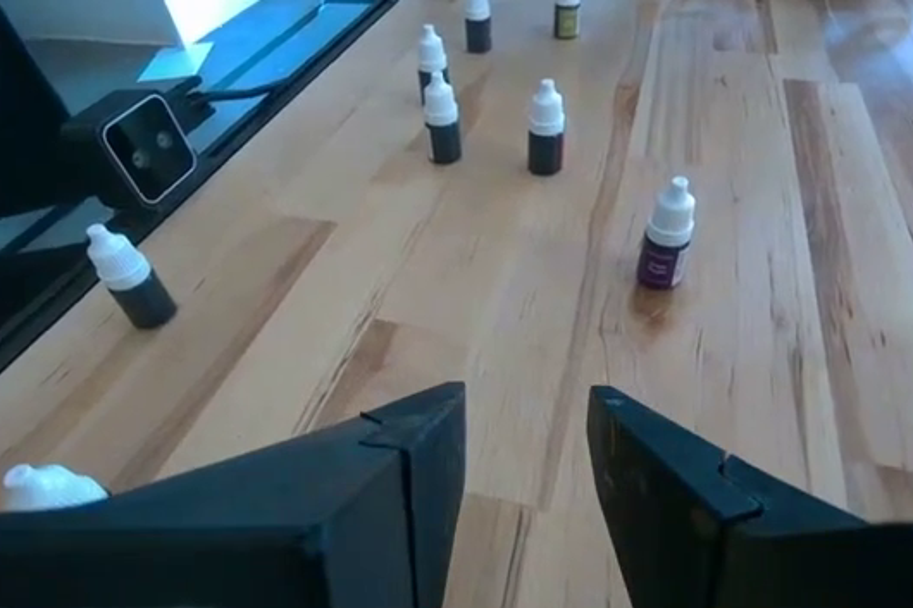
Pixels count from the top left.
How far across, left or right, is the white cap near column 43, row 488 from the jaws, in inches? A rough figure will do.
5 inches left, approximately.
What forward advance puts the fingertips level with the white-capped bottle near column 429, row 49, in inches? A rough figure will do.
About 11 inches along the axis.
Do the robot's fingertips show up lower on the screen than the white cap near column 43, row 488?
No.
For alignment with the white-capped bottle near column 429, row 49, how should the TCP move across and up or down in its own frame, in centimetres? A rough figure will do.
You'd move 4 centimetres left and 9 centimetres up.
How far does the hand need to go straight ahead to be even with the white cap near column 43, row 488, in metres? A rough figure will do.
Roughly 0.02 metres ahead of the tips.
